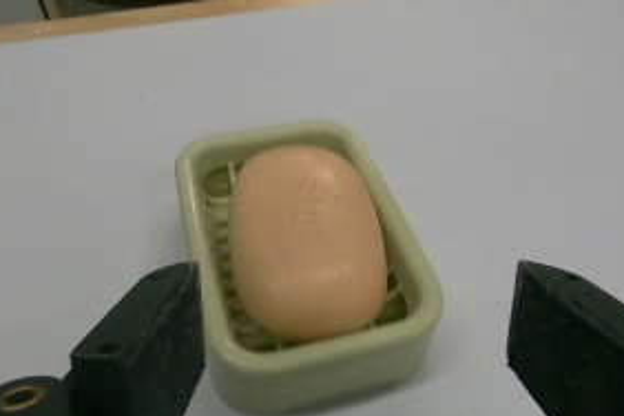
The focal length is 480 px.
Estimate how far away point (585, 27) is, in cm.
35.9
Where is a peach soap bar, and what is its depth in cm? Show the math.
Location: (310, 235)
Opposite edges: (230, 251), (381, 234)
Apparent size = sqrt((381 - 230)^2 + (251 - 234)^2) = 152 px
Real size: about 5.6 cm
Distance from the camera = focal length * real size / apparent size = 480 * 5.6 / 152 = 17.7 cm
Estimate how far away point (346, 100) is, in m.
0.29
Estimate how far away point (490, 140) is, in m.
0.27
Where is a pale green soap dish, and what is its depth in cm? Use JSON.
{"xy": [326, 377], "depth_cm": 16.2}
